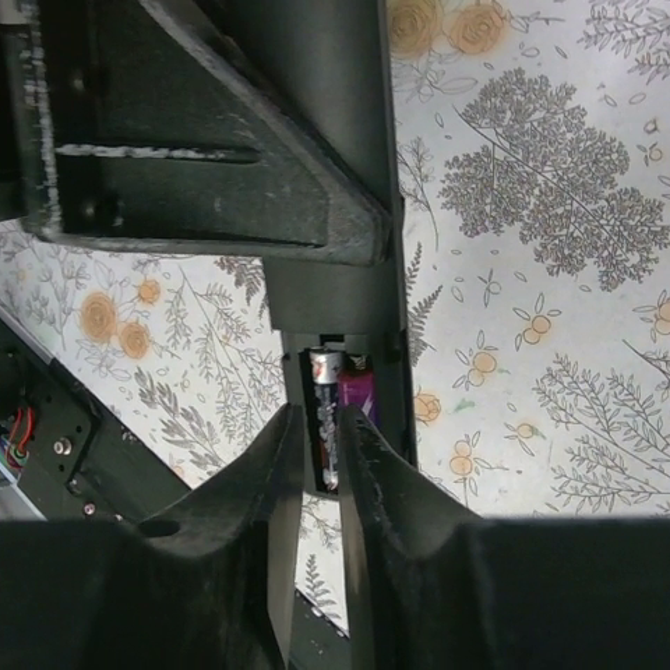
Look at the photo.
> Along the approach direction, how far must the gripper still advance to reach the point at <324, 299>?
around 1.1 inches
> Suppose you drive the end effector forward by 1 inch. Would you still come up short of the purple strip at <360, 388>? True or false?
false
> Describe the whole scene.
A black device with an open compartment lies on a pale surface printed with grey plants and orange flowers. Inside the compartment are a black battery with a silver end and a purple item. Dark gripper fingers reach in from the bottom, another dark mechanical part covers the upper left, and red wires show at the left edge.
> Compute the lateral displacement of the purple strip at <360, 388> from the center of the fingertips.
0.4 inches to the right
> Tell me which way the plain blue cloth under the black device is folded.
The surface isn't plain blue; it's whitish with a plant and flower print.
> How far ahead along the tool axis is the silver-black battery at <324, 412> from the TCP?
around 0.5 inches
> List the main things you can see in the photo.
A black device with an open compartment holding a battery and something purple, dark gripper parts, some red wires and a surface printed with plants and flowers.
